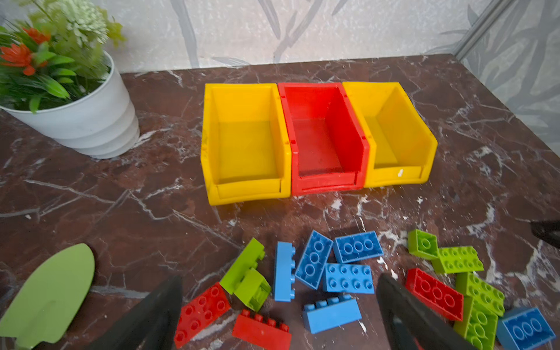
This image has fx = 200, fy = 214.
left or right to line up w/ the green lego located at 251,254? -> left
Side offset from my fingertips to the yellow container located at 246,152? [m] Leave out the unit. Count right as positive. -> -0.056
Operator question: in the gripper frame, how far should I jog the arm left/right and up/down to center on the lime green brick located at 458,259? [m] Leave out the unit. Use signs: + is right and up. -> (0.271, -0.150)
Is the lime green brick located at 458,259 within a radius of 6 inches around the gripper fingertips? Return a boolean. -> False
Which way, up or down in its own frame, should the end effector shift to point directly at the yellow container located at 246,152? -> down
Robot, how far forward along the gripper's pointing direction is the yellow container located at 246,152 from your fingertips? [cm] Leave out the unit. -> 27.8
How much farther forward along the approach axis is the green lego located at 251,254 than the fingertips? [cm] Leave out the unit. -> 12.1
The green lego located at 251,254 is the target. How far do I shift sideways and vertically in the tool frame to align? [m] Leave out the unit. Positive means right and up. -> (-0.033, -0.111)
